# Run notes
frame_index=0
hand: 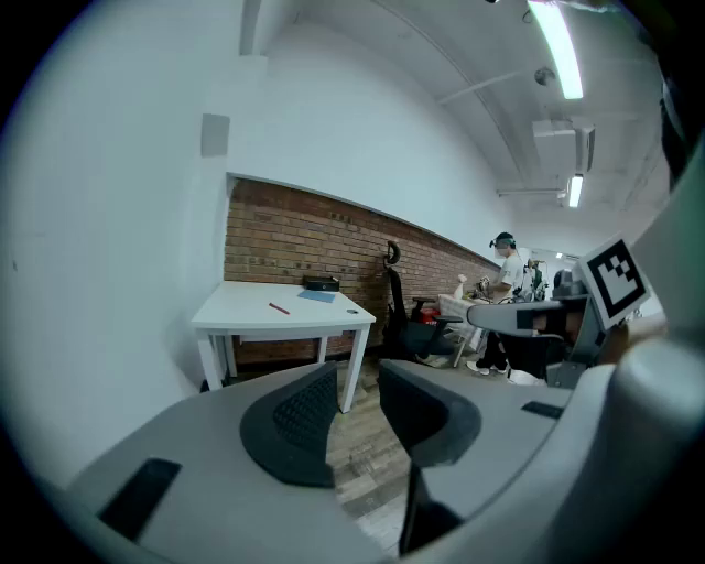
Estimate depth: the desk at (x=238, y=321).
54.0 centimetres from the camera.
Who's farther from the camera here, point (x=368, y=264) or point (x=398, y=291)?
Point (x=368, y=264) is further away.
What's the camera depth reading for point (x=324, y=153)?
Roughly 94.9 centimetres from the viewpoint.
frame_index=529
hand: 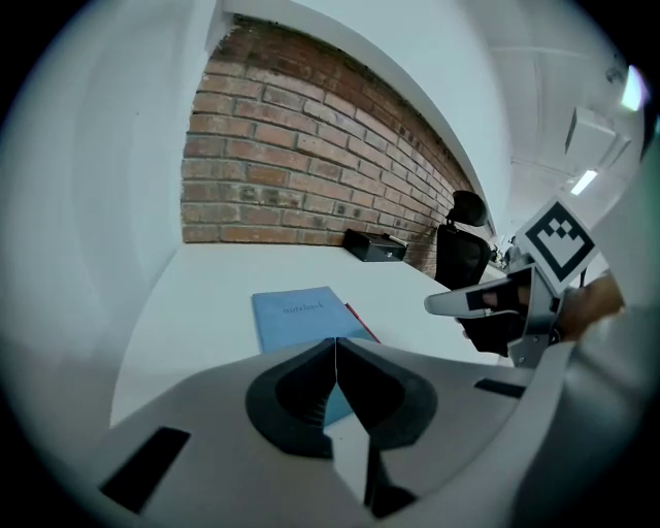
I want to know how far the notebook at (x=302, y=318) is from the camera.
Somewhere near 22.8 centimetres.
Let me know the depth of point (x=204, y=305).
19.9 centimetres from the camera.
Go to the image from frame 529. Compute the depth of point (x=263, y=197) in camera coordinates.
I'd estimate 41.4 centimetres.
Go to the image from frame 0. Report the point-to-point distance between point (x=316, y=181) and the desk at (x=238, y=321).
The distance is about 92.8 centimetres.
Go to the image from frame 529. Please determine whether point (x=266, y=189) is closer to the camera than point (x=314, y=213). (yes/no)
Yes.
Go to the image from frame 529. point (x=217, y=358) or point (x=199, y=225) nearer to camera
point (x=217, y=358)
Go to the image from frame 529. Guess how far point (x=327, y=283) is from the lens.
Maybe 35.3 centimetres.
